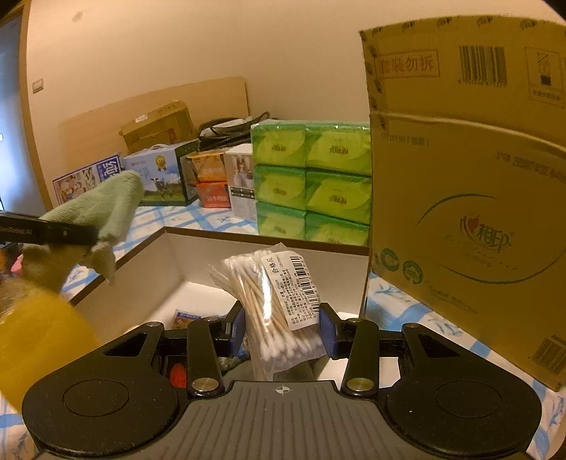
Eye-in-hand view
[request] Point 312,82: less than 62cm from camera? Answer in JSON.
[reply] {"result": false}
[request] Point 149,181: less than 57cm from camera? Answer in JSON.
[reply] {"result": false}
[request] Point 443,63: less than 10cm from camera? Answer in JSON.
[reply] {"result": false}
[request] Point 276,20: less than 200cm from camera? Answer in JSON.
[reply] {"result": true}
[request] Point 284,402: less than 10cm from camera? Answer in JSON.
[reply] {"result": true}
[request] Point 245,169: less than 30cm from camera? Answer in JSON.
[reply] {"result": false}
